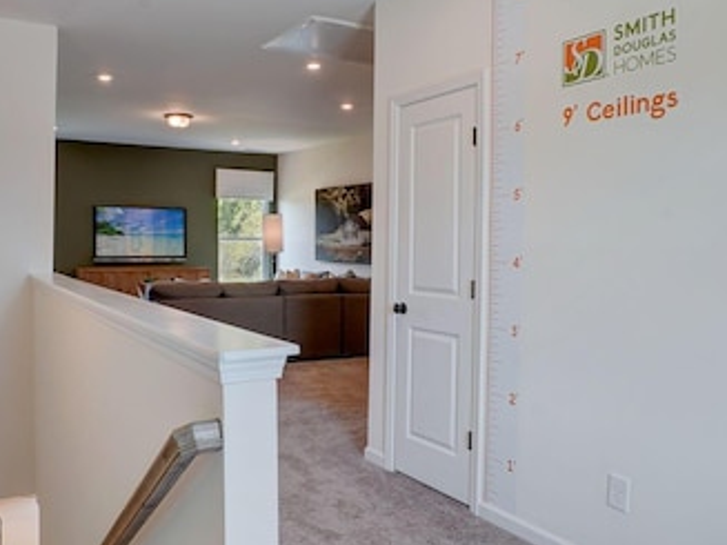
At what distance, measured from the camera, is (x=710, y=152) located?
2303 mm

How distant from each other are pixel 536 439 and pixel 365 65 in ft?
11.4

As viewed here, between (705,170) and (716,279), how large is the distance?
0.36m

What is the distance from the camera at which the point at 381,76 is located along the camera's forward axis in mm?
3680

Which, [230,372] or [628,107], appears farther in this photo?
[628,107]

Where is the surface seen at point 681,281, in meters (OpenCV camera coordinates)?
(1.07, 0.03, 2.40)

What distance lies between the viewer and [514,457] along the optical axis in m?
2.97

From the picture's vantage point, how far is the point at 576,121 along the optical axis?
2704 millimetres

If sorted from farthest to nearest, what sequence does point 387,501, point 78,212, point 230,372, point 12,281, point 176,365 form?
point 78,212
point 12,281
point 387,501
point 176,365
point 230,372

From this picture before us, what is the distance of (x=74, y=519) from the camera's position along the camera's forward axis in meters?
2.71

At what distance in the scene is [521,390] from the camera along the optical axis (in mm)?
2950

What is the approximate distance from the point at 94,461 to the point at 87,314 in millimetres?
575

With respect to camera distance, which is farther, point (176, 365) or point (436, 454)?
point (436, 454)

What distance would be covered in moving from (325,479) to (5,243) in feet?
8.16

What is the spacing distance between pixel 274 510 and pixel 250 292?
5.19m

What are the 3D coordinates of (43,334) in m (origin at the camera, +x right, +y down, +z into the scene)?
(-1.83, 0.36, 3.40)

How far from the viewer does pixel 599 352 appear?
2.65m

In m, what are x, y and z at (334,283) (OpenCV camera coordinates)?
(-0.36, 0.12, 7.07)

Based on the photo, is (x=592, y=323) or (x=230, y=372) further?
(x=592, y=323)

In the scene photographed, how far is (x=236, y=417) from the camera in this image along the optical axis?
4.37 feet

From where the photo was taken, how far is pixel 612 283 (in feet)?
8.52

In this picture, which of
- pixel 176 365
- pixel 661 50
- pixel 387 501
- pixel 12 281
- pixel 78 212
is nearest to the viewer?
pixel 176 365

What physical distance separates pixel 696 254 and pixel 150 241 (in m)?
8.16
